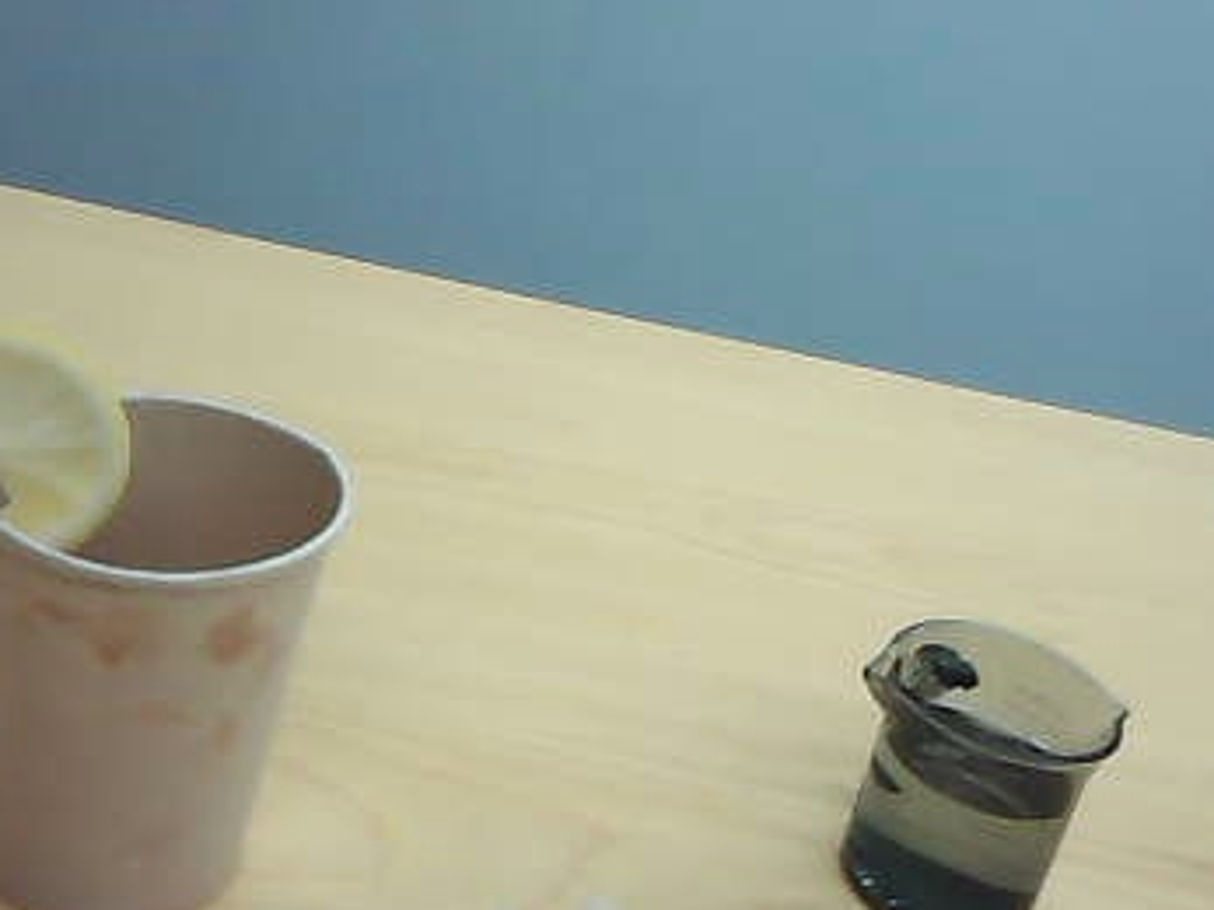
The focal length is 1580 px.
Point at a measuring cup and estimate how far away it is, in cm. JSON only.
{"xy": [977, 778], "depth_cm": 37.0}
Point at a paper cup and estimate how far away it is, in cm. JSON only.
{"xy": [148, 659], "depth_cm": 29.7}
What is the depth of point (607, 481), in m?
0.580
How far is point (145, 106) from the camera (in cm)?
176.8
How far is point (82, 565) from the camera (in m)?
0.285
